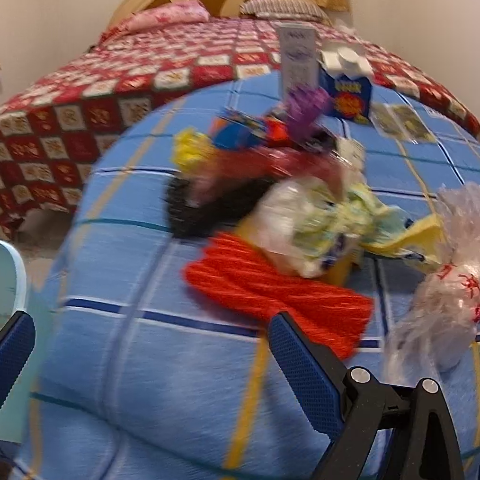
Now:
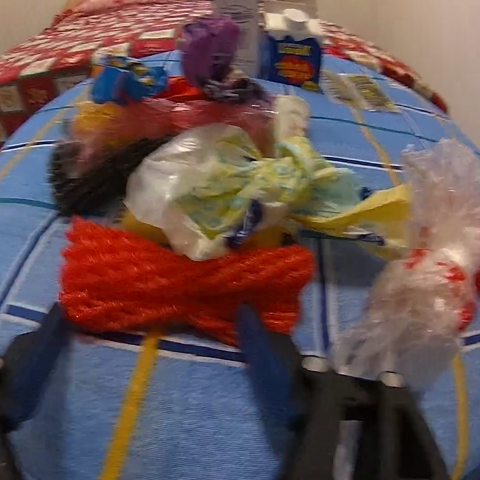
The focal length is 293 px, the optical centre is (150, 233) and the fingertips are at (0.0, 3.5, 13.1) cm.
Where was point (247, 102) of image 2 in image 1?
[326, 153]
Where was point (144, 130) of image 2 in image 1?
[249, 171]
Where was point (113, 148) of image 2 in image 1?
[226, 185]
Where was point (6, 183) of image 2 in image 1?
[114, 205]
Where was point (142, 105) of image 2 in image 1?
[248, 150]
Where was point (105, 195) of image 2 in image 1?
[209, 220]
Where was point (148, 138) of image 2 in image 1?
[251, 178]
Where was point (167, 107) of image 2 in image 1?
[265, 152]
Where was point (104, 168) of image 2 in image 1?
[216, 200]
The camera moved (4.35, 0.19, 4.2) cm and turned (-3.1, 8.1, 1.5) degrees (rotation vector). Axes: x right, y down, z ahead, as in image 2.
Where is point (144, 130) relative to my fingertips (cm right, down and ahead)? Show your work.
Same point in image 1: (249, 171)
Lens distortion: too large to triangulate
Depth by eye: about 15.2 cm
Right of the camera: about -0.3 cm
Down from the camera: about -5.6 cm
From the fingertips = (right, down, depth) - fingertips = (-0.3, -5.6, 15.2) - (0.0, 3.5, 13.1) = (-0.3, -9.1, 2.1) cm
Between the fingers? no
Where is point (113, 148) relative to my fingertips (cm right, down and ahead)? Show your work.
Same point in image 1: (226, 185)
Lens distortion: small
Without the rotation = (226, 185) rotated by (3.1, -8.1, -1.5) degrees = (182, 169)
Parallax in x = 182 - 113 = 69 px
Pixels from centre = 182 - 150 = 32 px
Depth = (focal length * move right - pixels from centre * move ahead) / parallax = (293 * 4.35 - 32 * 4.2) / 69 = (1274.55 - 134.4) / 69 = 1140.15 / 69 = 16.5 cm
Right of the camera: about -2.2 cm
Down from the camera: about -4.9 cm
From the fingertips = (right, down, depth) - fingertips = (-2.2, -4.9, 16.5) - (0.0, 3.5, 13.1) = (-2.2, -8.4, 3.4) cm
Between the fingers? no
